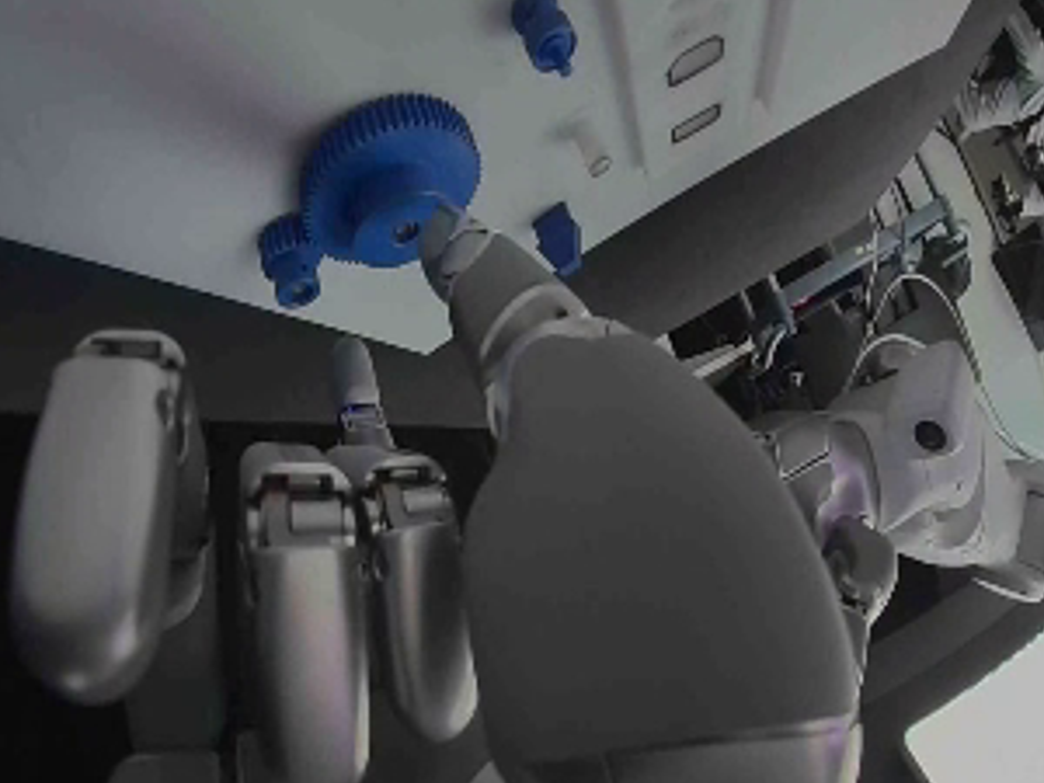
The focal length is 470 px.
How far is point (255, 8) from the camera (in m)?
0.083
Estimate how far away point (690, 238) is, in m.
0.326
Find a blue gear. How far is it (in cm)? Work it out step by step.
Pixel: (374, 182)
Edges: (319, 246), (454, 110)
Span in the image = √((454 - 319)² + (246 - 110)²) = 192 px
True span ≈ 5.5 cm
Distance from the camera = focal length · true span / span in the image = 470 · 5.5 / 192 = 13.5 cm
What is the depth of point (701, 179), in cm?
23.6
